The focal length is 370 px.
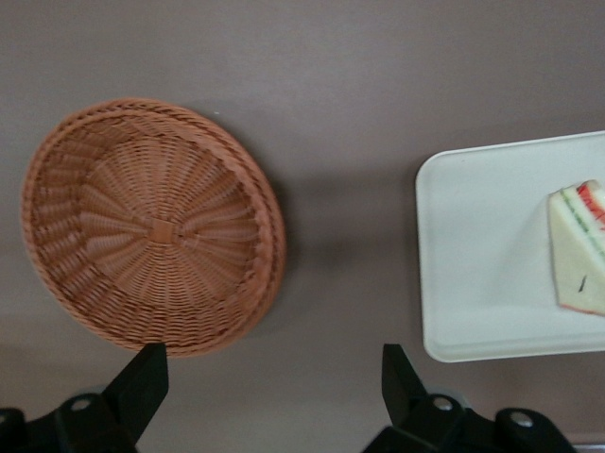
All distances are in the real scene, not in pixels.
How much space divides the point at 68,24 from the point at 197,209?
23.5 cm

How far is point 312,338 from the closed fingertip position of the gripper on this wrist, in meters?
0.328

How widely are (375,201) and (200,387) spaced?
1.163 feet

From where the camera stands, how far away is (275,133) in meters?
0.404

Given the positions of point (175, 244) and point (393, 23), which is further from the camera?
point (175, 244)

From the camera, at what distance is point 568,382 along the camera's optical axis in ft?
1.555

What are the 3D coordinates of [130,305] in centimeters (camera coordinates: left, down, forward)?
(22.0, 9.3, 46.0)

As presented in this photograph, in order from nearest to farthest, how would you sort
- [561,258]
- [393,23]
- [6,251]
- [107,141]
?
[393,23] → [107,141] → [561,258] → [6,251]

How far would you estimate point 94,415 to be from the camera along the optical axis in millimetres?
99

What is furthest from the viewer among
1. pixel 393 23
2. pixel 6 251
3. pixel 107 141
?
pixel 6 251

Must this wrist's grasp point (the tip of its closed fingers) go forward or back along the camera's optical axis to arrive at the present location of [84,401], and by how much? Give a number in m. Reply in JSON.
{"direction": "back", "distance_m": 0.058}

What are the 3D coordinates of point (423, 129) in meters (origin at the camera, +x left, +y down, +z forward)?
(-0.128, -0.110, 0.393)

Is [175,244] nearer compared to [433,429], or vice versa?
[433,429]

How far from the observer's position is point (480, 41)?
365mm

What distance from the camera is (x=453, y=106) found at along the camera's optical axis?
0.384 m

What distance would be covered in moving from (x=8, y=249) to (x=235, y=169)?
34.6 centimetres

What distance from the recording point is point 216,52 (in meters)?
0.384

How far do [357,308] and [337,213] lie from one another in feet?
0.413

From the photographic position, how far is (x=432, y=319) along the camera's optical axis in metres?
0.458

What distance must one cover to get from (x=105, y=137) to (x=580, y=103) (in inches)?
19.58

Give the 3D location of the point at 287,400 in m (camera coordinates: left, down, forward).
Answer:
(0.024, 0.237, 0.512)

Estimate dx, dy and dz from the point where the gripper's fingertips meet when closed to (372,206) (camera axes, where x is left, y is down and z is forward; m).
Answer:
(-0.090, -0.081, 0.258)

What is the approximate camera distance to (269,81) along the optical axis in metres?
0.389

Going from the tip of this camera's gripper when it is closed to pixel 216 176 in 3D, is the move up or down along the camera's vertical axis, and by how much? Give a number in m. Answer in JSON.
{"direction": "up", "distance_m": 0.113}

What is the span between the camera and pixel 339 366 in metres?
0.490

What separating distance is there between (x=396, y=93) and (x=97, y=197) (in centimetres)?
35.8

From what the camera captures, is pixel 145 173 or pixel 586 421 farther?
pixel 586 421
